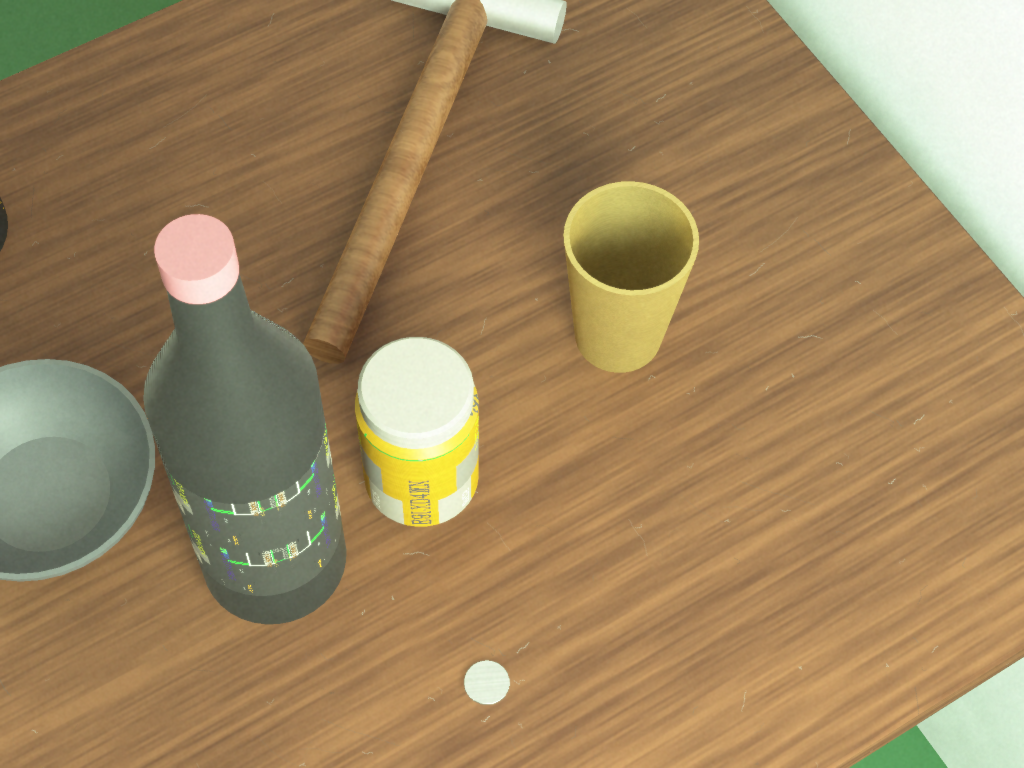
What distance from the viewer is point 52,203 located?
3.431 ft

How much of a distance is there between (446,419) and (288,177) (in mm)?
260

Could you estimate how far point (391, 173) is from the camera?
3.375 feet

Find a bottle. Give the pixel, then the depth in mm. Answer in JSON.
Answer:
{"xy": [242, 436], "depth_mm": 751}

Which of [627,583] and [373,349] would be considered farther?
[373,349]

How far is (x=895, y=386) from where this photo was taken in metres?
1.00

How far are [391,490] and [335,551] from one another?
4.2cm

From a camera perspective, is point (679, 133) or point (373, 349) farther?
point (679, 133)

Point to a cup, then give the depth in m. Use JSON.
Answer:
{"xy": [626, 256], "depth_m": 0.984}

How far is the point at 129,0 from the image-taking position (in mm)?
1942

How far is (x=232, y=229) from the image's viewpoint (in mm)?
1039

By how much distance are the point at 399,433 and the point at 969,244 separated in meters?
0.39

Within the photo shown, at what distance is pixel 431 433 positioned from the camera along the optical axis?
0.86 m

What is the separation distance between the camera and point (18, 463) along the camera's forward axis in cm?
96.1

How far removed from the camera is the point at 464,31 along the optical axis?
3.544 ft

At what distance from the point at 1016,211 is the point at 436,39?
36.2cm

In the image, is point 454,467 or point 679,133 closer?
point 454,467

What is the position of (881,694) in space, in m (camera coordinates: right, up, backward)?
(0.189, -0.159, -0.911)

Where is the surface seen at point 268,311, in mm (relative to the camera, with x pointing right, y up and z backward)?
(-138, 41, -1013)
